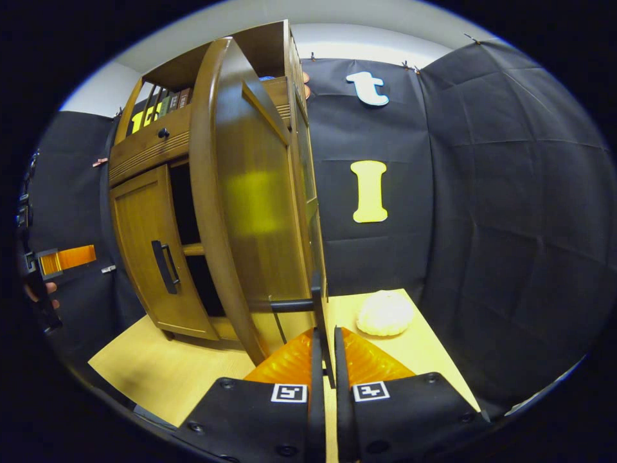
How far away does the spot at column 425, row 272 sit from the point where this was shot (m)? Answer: approximately 1.069 meters
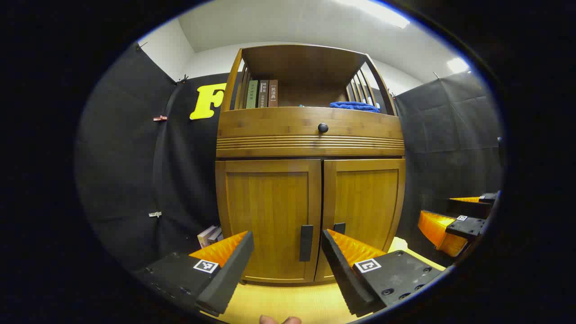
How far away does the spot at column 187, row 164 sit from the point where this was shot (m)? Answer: approximately 0.735 meters
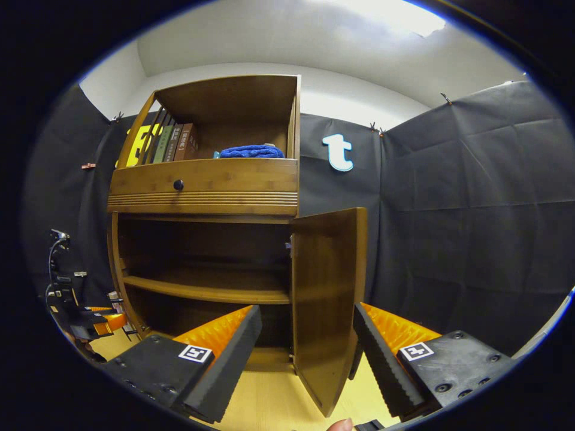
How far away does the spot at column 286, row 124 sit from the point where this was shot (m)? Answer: approximately 0.889 meters
